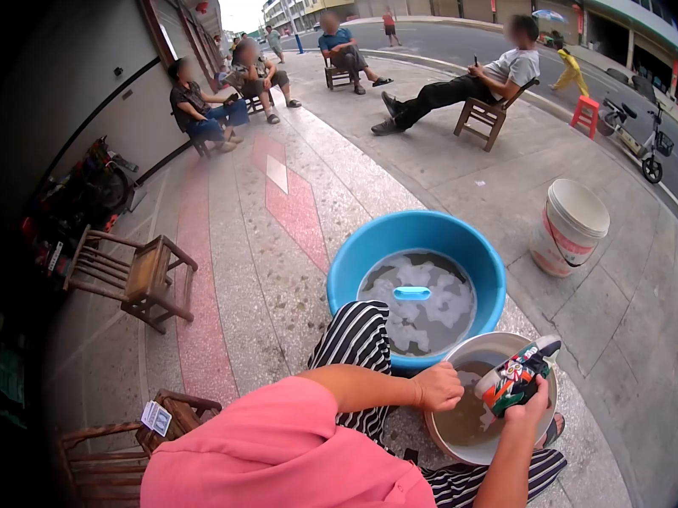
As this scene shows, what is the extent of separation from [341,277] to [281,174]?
3.521 feet

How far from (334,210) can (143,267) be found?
1.01m

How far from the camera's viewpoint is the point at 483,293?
76.3 cm

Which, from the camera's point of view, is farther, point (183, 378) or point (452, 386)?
point (183, 378)

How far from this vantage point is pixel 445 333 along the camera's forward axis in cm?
79.7

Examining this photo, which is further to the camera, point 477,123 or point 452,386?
point 477,123

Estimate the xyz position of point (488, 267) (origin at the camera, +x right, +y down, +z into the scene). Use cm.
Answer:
(47.5, 3.9, 73.1)

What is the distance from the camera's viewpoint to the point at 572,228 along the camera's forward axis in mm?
649

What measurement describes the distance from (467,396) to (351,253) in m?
0.58

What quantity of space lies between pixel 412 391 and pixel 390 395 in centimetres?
6.6

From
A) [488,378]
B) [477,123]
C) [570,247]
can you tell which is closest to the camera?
[488,378]

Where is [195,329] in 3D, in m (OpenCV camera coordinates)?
(-0.700, 0.350, 1.081)

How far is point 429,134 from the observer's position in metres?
1.72

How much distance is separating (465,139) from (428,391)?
1827 millimetres

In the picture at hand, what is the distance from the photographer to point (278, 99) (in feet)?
8.94

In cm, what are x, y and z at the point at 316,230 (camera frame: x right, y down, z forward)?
(-10.8, -11.5, 125.5)

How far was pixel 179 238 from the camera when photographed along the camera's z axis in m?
1.55

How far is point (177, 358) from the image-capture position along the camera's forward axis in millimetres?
1002

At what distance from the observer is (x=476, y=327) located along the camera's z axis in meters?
0.74

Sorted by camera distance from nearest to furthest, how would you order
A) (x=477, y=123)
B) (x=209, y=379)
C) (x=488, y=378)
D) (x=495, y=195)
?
1. (x=488, y=378)
2. (x=209, y=379)
3. (x=495, y=195)
4. (x=477, y=123)

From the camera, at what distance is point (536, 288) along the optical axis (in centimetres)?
82.3

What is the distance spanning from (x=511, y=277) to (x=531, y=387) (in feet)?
2.27

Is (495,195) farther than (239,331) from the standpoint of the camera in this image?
Yes
